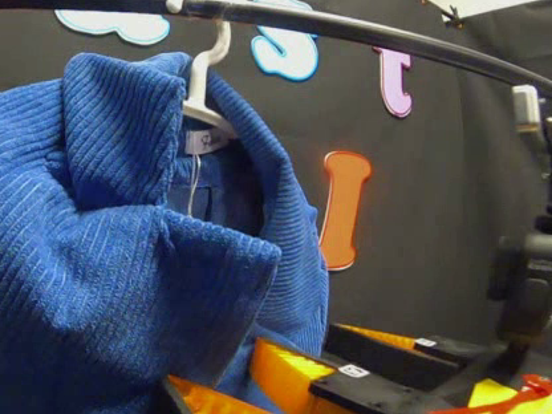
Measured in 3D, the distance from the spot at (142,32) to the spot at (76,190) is 67.1 cm.
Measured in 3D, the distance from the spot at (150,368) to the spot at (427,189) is 112.0 cm.
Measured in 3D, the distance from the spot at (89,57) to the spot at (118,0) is 10.2 cm.
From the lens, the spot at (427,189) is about 113.5 cm away.
